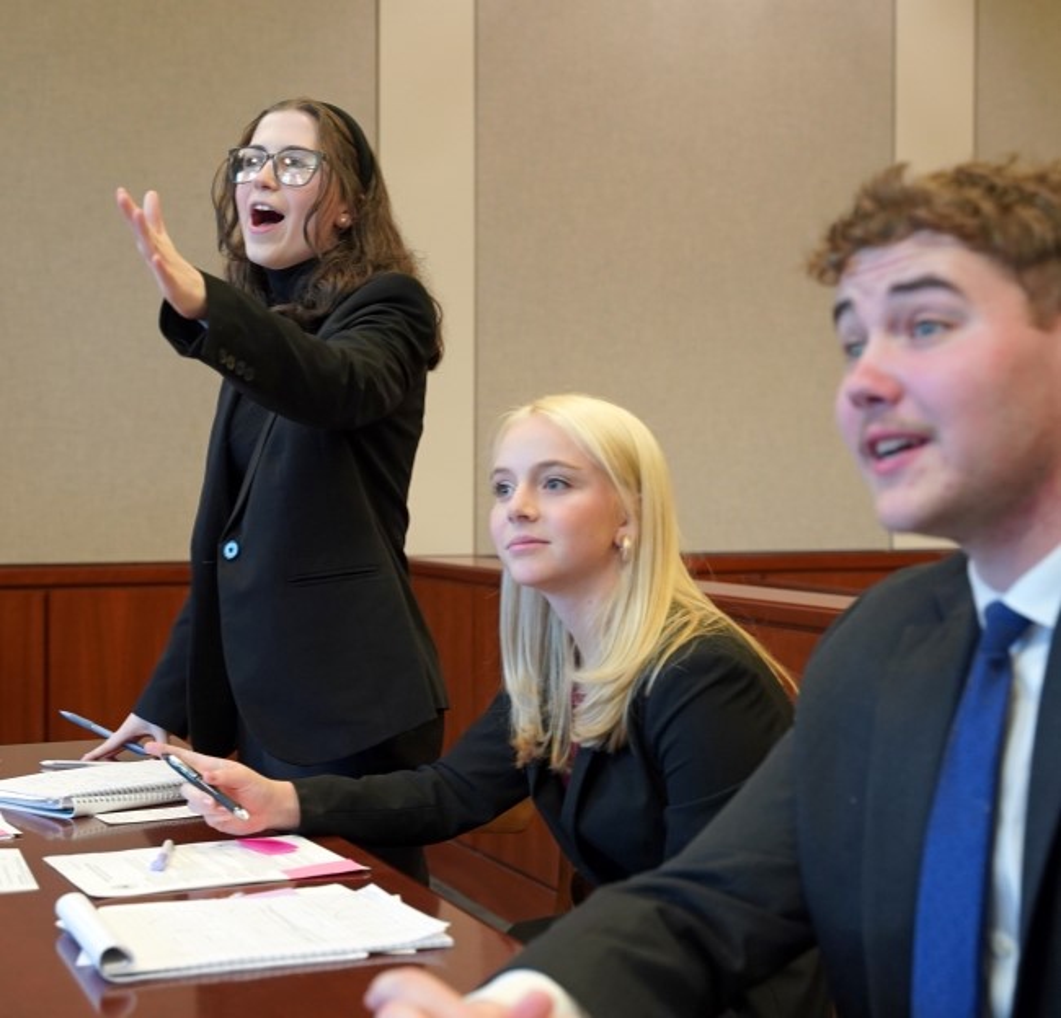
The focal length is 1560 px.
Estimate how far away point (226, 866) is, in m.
1.798
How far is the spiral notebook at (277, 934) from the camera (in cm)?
149.2
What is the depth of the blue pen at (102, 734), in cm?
243.6
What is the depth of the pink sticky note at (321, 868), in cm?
178.8
